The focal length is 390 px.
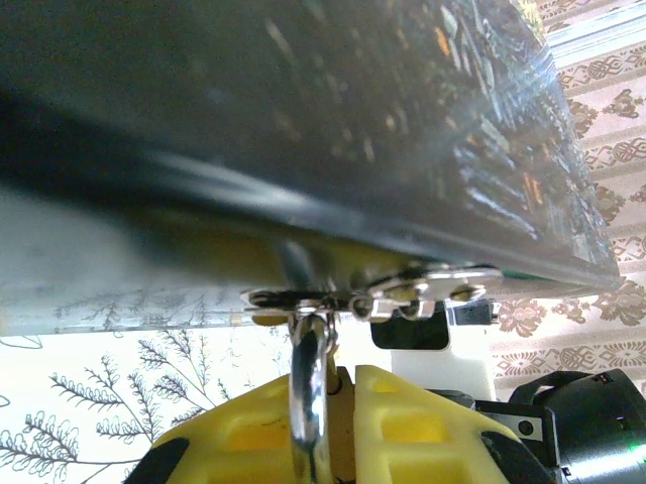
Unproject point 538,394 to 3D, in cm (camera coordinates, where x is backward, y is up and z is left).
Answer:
(-24.1, -9.4, -13.1)

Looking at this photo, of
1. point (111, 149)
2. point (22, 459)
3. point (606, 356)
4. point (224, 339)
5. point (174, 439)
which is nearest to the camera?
point (111, 149)

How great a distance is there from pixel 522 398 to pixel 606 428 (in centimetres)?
4.9

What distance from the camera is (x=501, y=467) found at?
0.054m

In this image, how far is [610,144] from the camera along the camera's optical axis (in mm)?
582

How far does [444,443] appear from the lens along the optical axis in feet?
0.197

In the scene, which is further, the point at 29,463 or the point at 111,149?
the point at 29,463

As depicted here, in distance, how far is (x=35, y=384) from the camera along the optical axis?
10.7cm

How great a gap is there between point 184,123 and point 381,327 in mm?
184

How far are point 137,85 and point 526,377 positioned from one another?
0.654m

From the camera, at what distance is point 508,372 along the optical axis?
0.580 metres

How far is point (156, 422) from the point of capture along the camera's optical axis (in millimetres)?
141

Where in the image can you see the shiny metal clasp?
(424,292)

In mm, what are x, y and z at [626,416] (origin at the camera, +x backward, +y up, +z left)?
(-201, -90, -155)

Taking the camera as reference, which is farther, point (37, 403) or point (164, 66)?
point (37, 403)

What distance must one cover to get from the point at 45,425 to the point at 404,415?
10.1 cm

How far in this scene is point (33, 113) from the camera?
0.025 metres

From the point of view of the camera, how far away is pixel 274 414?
0.071m
